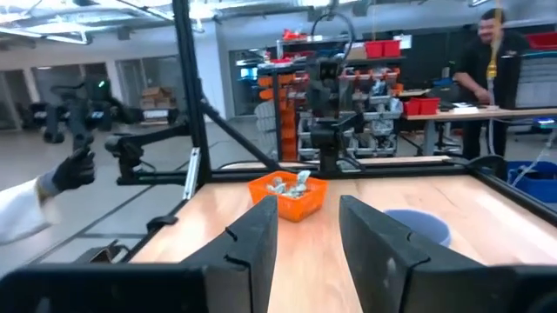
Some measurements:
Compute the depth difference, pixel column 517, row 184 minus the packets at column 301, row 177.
1.60m
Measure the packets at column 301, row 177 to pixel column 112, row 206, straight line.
2.77m
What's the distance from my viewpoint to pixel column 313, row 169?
0.81m
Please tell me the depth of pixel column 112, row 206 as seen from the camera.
2.78m
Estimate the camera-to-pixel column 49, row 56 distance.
4.85m
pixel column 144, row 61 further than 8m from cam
nope
